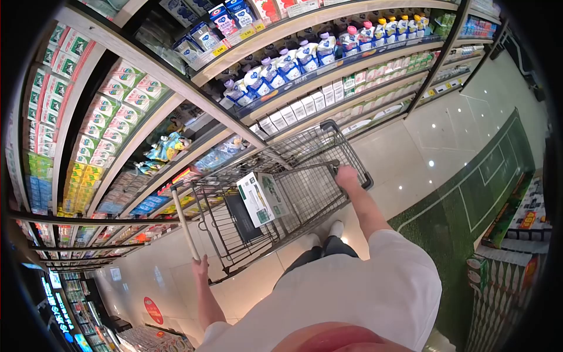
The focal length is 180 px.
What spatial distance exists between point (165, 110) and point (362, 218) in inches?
25.80

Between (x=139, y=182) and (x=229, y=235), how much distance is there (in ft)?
1.795

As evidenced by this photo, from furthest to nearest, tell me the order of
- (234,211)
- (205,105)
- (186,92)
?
(234,211) > (205,105) > (186,92)

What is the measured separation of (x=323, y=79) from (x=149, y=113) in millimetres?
655

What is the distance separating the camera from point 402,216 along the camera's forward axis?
122.3cm

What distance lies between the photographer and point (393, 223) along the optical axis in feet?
4.065

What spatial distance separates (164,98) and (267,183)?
706 millimetres

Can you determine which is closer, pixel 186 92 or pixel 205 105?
pixel 186 92

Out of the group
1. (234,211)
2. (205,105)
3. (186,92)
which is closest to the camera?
(186,92)

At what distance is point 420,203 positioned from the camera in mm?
1186

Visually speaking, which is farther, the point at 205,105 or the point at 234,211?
the point at 234,211

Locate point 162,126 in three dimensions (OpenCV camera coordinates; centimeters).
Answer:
(-48.9, -21.3, 61.4)

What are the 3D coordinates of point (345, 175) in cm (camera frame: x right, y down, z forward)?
(25.5, -0.9, 68.3)

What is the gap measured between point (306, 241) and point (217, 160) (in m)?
0.868

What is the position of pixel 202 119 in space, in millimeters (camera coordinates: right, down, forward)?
(-330, -247, 688)

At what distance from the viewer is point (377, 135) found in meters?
1.388

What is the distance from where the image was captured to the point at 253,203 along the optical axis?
942 millimetres

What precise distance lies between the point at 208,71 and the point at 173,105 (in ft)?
0.481

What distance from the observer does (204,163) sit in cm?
93.5

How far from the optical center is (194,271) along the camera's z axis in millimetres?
602

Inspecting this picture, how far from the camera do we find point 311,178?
3.474 feet

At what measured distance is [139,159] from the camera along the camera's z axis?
67.4 centimetres
